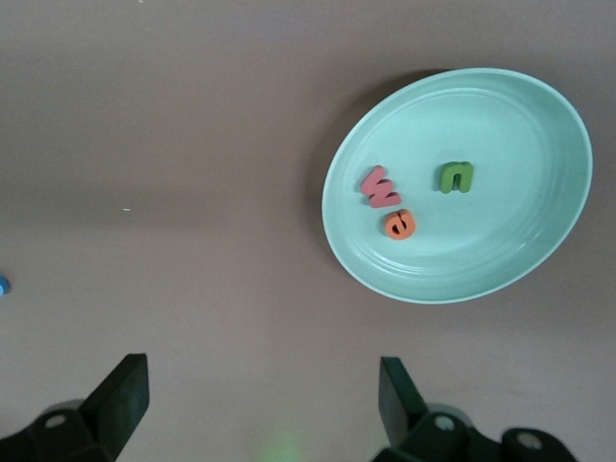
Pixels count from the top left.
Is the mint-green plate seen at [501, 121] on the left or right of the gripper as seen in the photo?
Right
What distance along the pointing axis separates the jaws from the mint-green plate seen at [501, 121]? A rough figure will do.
5 inches
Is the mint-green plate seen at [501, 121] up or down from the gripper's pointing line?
Up
